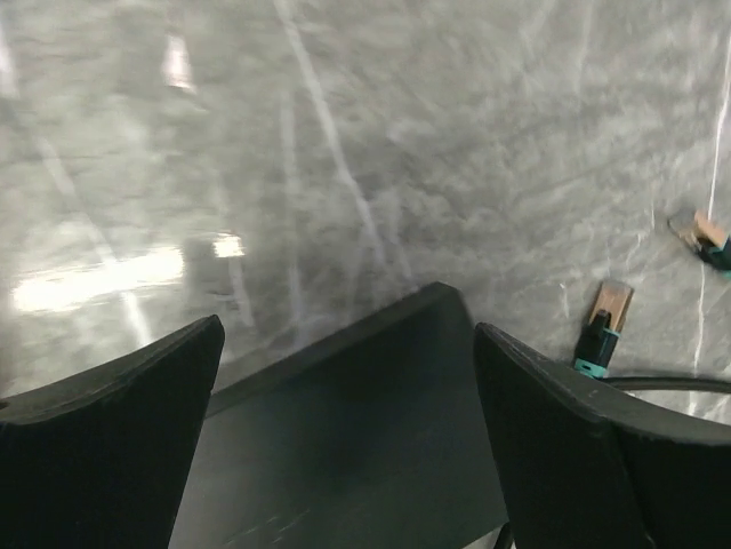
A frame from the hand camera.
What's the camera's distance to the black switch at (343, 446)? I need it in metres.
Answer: From the lens, the black switch at (343, 446) is about 0.167 metres away.
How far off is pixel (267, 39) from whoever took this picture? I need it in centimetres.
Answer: The distance from the camera to pixel (267, 39) is 16.9 centimetres.
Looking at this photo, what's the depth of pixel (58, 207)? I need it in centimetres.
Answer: The camera sees pixel (58, 207) at a depth of 16.3 centimetres.
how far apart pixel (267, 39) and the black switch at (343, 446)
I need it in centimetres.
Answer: The straight-line distance between pixel (267, 39) and the black switch at (343, 446) is 15.6 centimetres.
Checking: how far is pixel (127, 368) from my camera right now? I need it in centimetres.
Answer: The distance between the lens and pixel (127, 368) is 9.7 centimetres.
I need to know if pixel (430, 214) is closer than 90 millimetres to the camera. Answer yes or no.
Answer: No.
